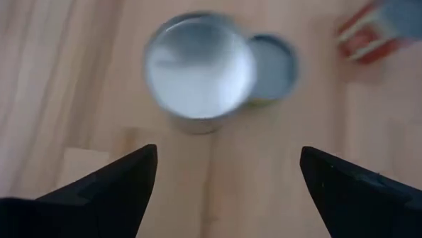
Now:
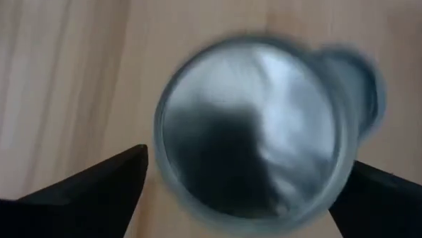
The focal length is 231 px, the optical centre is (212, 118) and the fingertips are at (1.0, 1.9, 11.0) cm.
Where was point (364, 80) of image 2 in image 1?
[285, 57]
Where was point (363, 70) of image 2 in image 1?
[283, 49]
